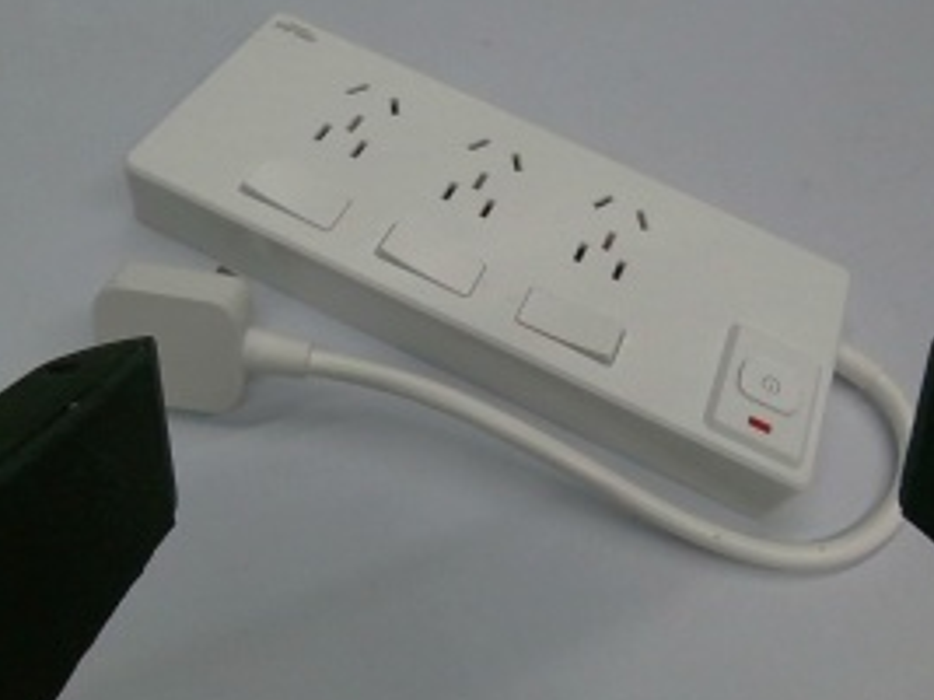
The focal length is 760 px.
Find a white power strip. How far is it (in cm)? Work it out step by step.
Pixel: (498, 306)
Endpoints: (184, 104), (824, 403)
Apparent size = √((824 - 184)² + (403 - 104)²) = 706 px
Real size ≈ 20.9 cm
Distance = focal length · real size / apparent size = 760 · 20.9 / 706 = 22.5 cm
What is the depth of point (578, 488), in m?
0.216
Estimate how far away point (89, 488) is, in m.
0.075
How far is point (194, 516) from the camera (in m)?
0.193
